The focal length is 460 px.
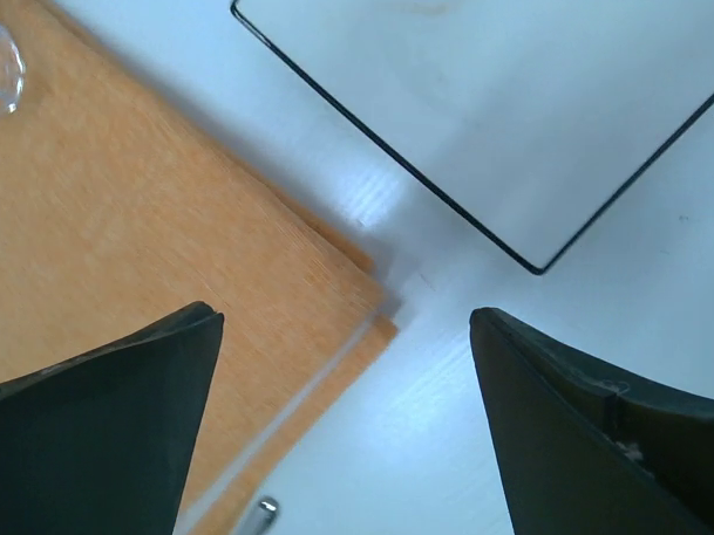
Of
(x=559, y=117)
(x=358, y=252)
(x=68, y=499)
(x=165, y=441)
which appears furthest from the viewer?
(x=358, y=252)

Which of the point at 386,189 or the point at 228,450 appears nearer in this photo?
the point at 386,189

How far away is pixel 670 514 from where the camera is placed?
6.3cm

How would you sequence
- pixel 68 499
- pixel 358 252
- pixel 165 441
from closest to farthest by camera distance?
pixel 68 499
pixel 165 441
pixel 358 252

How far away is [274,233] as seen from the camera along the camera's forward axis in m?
0.251

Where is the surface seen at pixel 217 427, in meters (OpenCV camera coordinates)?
(-0.092, 0.106, 0.302)

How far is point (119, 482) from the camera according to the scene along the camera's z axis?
87 mm

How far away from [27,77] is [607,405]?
1.204 ft

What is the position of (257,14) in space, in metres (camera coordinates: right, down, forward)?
(-0.057, -0.146, 0.261)

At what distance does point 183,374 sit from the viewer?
0.119 metres

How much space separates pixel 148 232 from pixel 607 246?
0.270 m

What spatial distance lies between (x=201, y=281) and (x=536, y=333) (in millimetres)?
222

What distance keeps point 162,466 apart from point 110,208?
0.762ft

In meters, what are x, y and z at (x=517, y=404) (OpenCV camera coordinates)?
(0.039, 0.033, 0.112)

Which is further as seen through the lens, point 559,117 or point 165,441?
point 559,117

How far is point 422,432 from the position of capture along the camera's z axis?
0.932ft

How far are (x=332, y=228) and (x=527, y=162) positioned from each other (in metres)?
0.113

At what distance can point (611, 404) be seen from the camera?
7.3 centimetres

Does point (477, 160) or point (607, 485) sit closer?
point (607, 485)

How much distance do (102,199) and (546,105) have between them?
27.1 cm

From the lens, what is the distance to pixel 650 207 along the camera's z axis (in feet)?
0.782

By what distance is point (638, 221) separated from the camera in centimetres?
24.1

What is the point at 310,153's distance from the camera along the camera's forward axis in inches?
10.59
